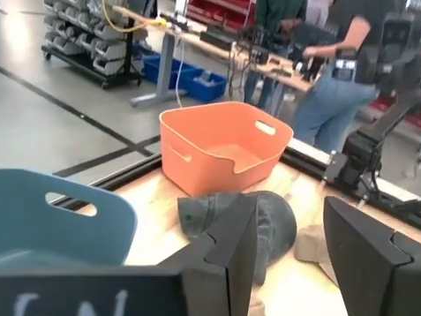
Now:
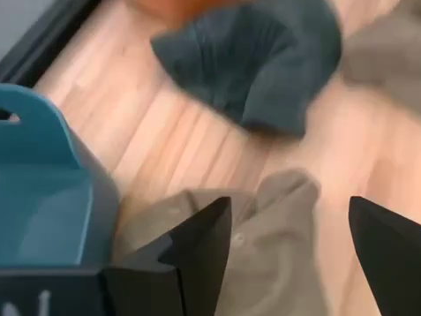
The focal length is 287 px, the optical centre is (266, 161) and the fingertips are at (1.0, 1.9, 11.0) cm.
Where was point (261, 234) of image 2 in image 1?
out of view
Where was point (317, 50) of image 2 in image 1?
[279, 232]
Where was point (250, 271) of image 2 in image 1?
out of view
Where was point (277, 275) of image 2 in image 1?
out of view
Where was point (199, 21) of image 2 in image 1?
[211, 196]
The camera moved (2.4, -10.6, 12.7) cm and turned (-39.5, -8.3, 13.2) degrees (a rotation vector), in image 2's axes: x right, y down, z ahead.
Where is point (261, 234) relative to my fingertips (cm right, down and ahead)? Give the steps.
Same point in image 1: out of view, so can't triangulate
Estimated depth ≈ 21.4 cm
Right of the camera = (x − centre x) × depth ÷ focal length = (261 − 266) × 21.4 ÷ 287 = -0.4 cm
Down from the camera = (y − centre y) × depth ÷ focal length = (234 − 161) × 21.4 ÷ 287 = 5.4 cm
From the fingertips = (right, down, depth) − fingertips = (-0.4, 5.4, 21.4) − (1.0, 1.9, 11.0) = (-1.4, 3.5, 10.4) cm
Between the fingers? no
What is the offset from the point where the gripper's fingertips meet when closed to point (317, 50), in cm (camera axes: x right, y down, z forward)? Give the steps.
Same point in image 1: (279, 232)
Lens distortion: small
Without the rotation = (279, 232) rotated by (39.5, 8.3, -13.2) degrees = (318, 13)
Disparity in y = 13 − 50 = -37 px
Pixels from centre = 13 − 161 = -148 px
Depth = (focal length × move down − pixels from centre × move ahead) ÷ disparity = (287 × (-10.6) − (-148) × 12.7) ÷ (-37) = (-3042.2 − (-1879.6)) ÷ (-37) = -1162.6 ÷ (-37) = 31.4 cm
Right of the camera = (x − centre x) × depth ÷ focal length = (317 − 266) × 31.4 ÷ 287 = 5.6 cm
Down from the camera = (y − centre y) × depth ÷ focal length = (50 − 161) × 31.4 ÷ 287 = -12.1 cm
From the fingertips = (right, down, depth) − fingertips = (5.6, -12.1, 31.4) − (1.0, 1.9, 11.0) = (4.6, -14.0, 20.4) cm
Between the fingers? no
